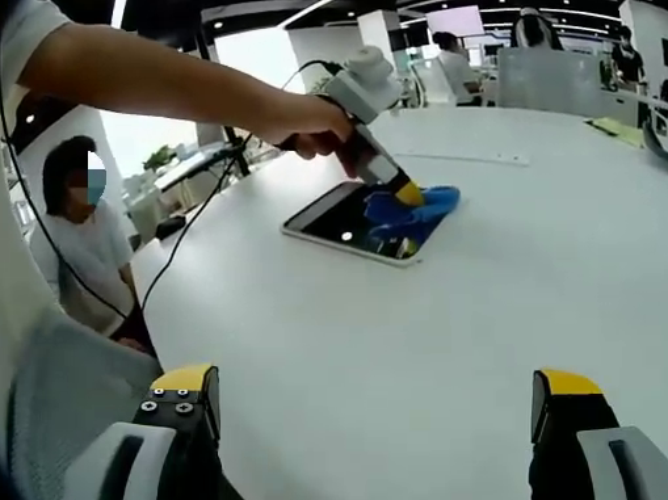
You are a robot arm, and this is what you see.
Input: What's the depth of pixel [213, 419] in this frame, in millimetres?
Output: 81
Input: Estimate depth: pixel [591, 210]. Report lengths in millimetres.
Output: 238
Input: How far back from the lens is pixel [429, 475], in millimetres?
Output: 115
